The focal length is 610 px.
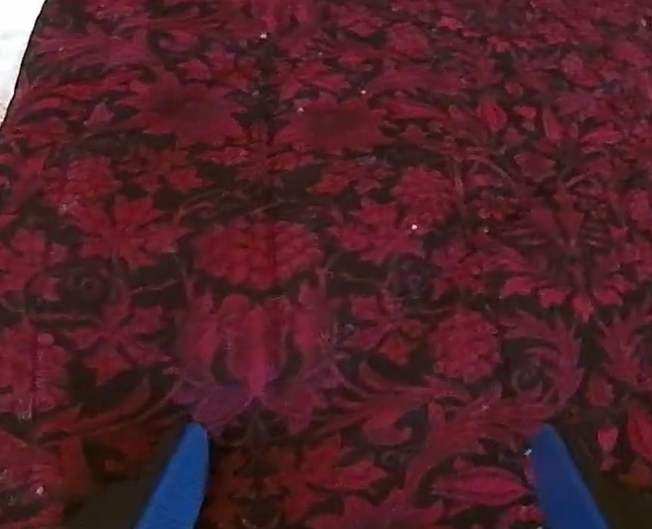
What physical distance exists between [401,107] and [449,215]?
0.041 m

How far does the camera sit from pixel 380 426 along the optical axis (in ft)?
0.426

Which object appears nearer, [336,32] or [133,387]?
[133,387]

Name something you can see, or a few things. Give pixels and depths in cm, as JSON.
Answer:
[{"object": "dark red floral long-sleeved garment", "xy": [395, 171], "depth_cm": 16.9}]

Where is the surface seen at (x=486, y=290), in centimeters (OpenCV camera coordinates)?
(4.3, 0.7, 15.7)

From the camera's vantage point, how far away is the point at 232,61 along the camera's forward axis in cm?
17.2

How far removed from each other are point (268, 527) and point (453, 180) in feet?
0.362

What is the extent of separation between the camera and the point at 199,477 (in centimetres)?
10.6

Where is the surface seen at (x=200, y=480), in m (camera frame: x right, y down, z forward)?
(-0.024, 0.040, 0.105)

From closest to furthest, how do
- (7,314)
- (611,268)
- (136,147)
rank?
(7,314)
(136,147)
(611,268)

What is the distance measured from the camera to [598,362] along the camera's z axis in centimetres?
15.5

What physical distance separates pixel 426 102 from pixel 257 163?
64 millimetres

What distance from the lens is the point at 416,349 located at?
0.142 m

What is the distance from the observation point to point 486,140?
0.187 metres

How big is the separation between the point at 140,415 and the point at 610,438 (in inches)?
4.62

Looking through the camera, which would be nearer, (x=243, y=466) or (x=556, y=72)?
(x=243, y=466)

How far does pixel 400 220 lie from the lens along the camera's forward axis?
0.160 m

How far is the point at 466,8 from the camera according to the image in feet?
0.723
